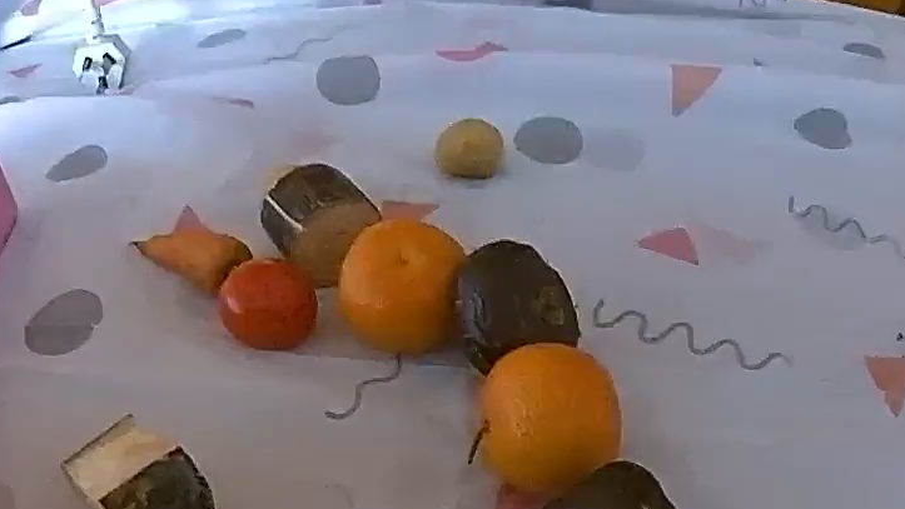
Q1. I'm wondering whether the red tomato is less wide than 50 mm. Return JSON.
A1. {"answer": true}

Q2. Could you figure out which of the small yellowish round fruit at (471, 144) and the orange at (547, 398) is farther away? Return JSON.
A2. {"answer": "small yellowish round fruit"}

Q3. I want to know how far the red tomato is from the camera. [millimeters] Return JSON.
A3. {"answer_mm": 230}

